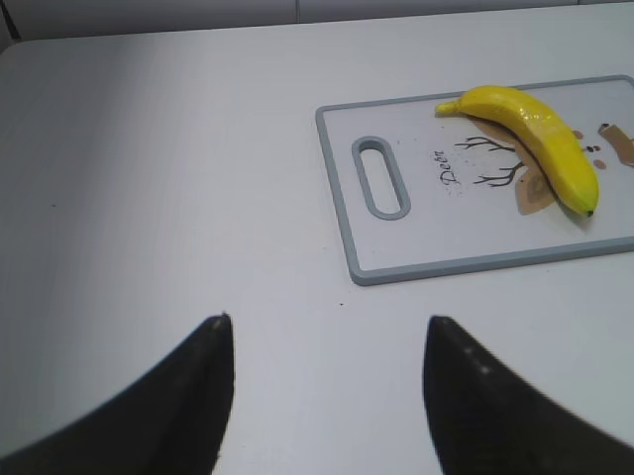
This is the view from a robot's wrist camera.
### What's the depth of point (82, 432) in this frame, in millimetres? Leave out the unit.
69

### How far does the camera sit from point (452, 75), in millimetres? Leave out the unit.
574

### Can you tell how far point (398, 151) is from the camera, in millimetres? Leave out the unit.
484

